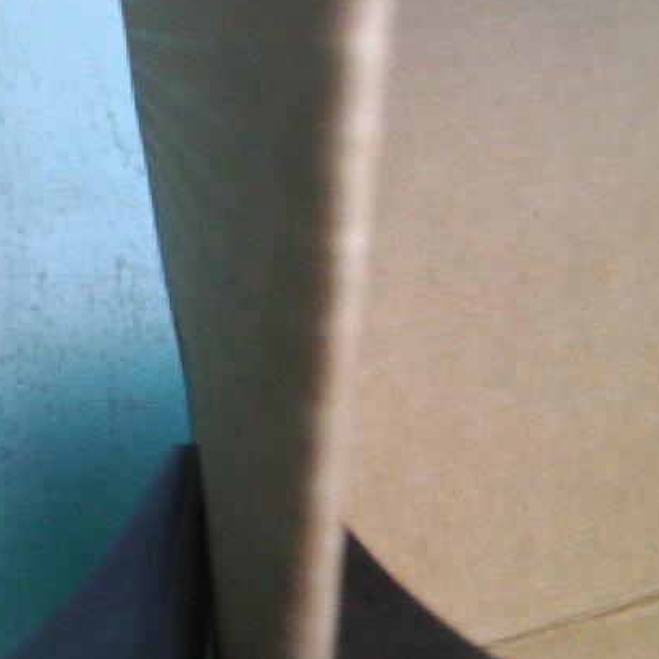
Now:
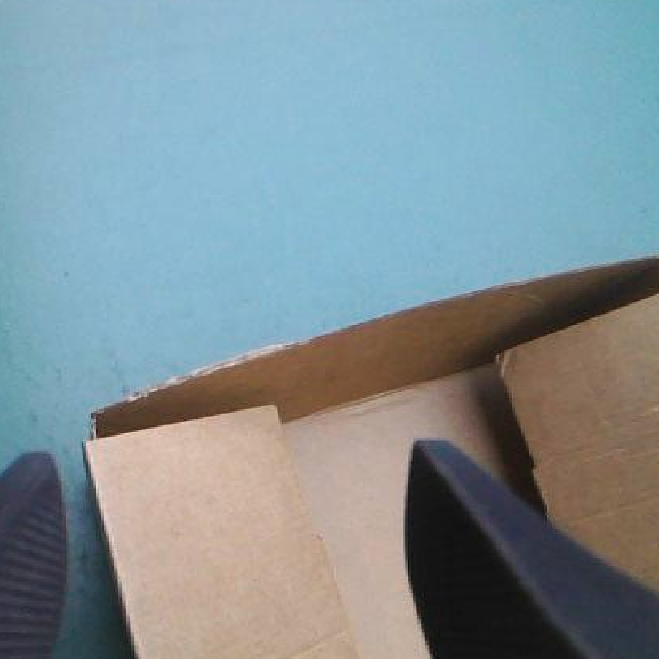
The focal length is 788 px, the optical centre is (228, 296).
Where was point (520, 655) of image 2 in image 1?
on the gripper
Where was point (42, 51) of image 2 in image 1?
out of view
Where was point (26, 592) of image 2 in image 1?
on the gripper
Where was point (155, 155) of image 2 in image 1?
out of view
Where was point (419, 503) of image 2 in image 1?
on the gripper
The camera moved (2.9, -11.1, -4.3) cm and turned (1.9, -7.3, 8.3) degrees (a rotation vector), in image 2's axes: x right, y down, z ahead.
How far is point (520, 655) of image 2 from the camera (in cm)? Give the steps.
Same point in image 1: it moves with the camera, so can't triangulate
Estimated depth ≈ 7.9 cm
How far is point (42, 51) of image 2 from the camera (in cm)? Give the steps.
Same point in image 1: out of view, so can't triangulate
Estimated depth ≈ 45.6 cm
